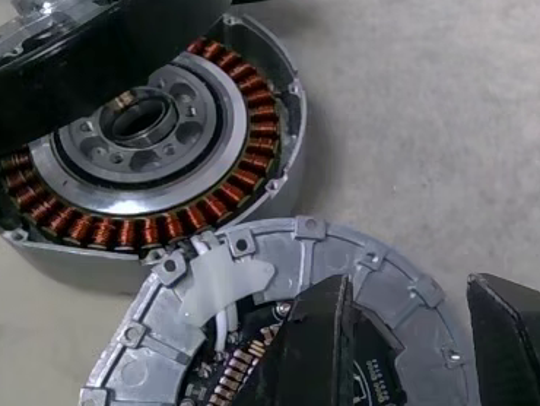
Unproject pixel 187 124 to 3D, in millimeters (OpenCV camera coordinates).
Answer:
(-22, -21, 163)

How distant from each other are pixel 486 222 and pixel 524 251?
0.57 inches

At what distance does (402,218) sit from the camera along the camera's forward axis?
173 millimetres

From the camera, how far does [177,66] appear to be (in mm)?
171

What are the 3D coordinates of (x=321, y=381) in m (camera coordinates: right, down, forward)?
(0.006, 0.021, 0.067)

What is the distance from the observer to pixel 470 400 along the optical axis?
11.3 cm

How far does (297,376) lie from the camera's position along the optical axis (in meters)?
0.069

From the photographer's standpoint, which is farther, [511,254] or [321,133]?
[321,133]

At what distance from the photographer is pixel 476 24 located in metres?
0.214

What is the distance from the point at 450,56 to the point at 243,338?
136 millimetres

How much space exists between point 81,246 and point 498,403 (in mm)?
109

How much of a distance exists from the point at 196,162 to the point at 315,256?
1.86 inches

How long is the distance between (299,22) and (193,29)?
0.342 feet

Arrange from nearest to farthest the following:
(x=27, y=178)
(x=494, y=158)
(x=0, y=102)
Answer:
(x=0, y=102)
(x=27, y=178)
(x=494, y=158)

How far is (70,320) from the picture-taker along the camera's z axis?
0.162 meters

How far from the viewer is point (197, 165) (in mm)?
159

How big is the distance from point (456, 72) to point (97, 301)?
0.464 feet

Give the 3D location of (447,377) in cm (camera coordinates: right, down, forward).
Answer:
(3.7, 3.7, 11.5)

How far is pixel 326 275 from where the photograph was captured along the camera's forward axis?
0.419 feet

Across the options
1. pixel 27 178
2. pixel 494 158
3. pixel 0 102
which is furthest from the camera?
pixel 494 158

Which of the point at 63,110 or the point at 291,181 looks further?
the point at 291,181

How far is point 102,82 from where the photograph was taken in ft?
0.355
